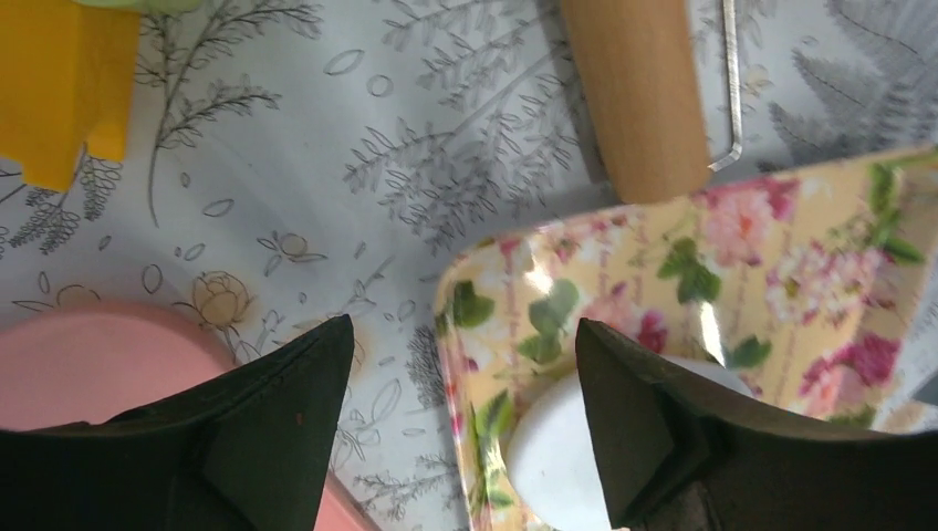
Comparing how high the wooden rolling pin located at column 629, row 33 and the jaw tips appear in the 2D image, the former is higher.
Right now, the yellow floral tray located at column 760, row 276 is 5.2 in from the gripper tips.
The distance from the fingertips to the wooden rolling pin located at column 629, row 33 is 3.7 in.
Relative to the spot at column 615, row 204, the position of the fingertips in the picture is lower.
